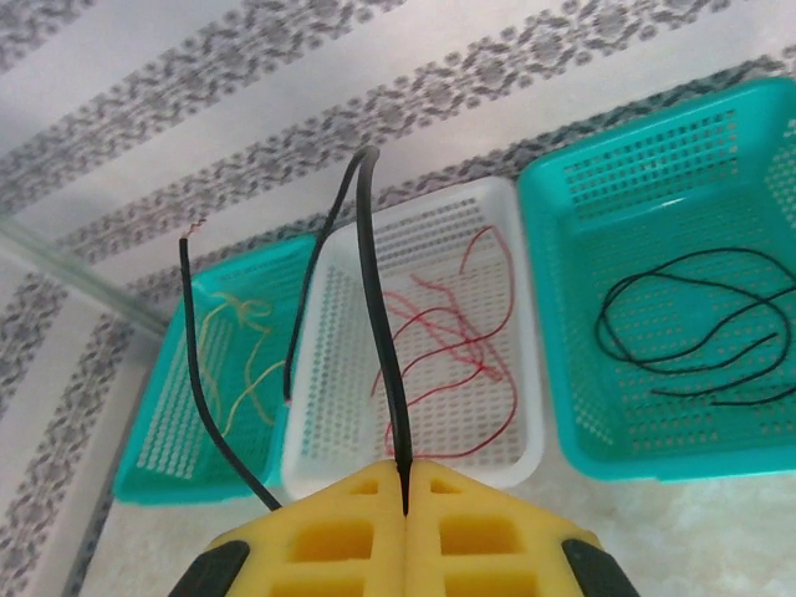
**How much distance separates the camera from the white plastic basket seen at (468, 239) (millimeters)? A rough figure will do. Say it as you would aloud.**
six hundred twenty-five millimetres

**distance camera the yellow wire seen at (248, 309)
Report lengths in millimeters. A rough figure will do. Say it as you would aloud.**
seven hundred eighty-eight millimetres

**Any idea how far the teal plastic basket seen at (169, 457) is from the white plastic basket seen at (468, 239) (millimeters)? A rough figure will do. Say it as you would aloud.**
four hundred ninety-six millimetres

